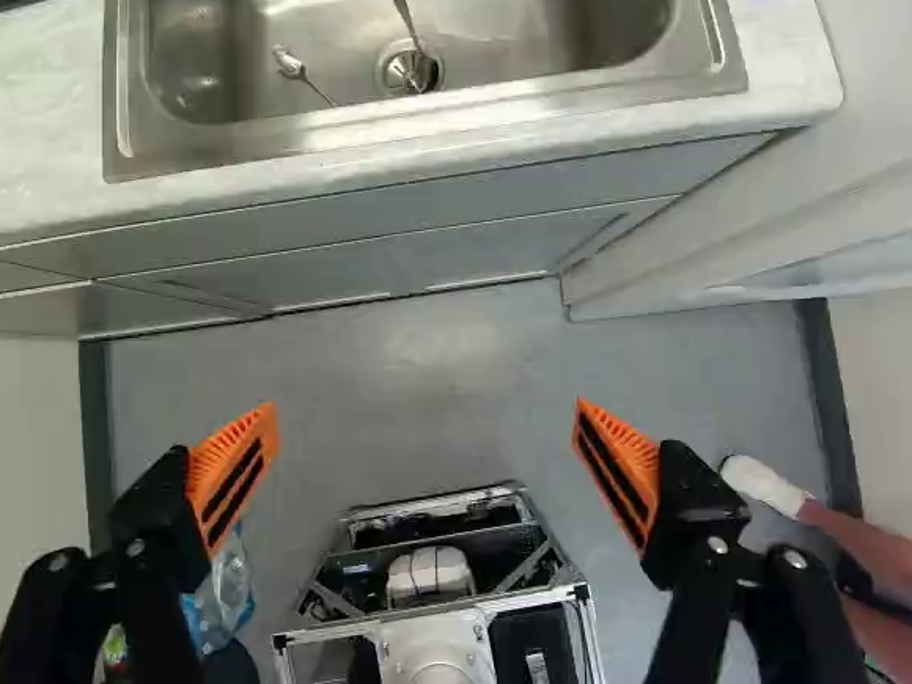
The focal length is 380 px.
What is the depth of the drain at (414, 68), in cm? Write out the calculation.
Real size ≈ 10.5 cm
Edge pixels: (376, 68), (442, 68)
Apparent size = 442 − 376 = 66 px
Distance = focal length × real size ÷ apparent size = 380 × 10.5 ÷ 66 = 60.5 cm
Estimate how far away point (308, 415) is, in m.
1.189
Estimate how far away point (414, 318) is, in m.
1.204
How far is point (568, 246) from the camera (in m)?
0.797
